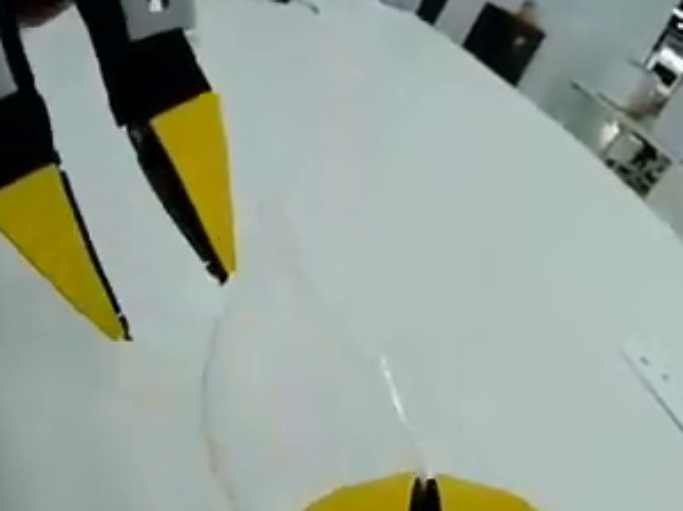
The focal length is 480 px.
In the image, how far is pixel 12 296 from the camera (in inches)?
9.77

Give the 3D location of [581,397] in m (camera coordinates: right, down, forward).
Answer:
(0.204, 0.128, 0.374)

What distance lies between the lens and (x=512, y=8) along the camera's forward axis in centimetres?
232.3

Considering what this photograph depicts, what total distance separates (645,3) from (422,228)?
8.936ft

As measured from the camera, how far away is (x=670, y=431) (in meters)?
0.377

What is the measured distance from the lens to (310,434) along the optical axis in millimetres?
257

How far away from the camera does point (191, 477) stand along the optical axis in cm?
22.2

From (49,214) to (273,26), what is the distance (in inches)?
31.38

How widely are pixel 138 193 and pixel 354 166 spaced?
24.3cm

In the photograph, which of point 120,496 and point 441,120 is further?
point 441,120

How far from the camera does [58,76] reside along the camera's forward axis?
1.409ft

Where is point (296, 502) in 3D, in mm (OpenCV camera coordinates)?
(-26, 123, 221)

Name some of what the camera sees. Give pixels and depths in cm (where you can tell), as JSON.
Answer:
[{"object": "clear plastic zip bag", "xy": [305, 411]}, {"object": "white worktop", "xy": [603, 228], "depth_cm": 70.4}]

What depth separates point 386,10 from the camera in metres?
1.339

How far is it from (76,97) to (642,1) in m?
2.916

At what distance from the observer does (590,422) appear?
13.89 inches

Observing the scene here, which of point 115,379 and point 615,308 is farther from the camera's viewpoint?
point 615,308

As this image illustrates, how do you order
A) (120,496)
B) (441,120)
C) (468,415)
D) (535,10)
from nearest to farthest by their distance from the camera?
(120,496) < (468,415) < (441,120) < (535,10)
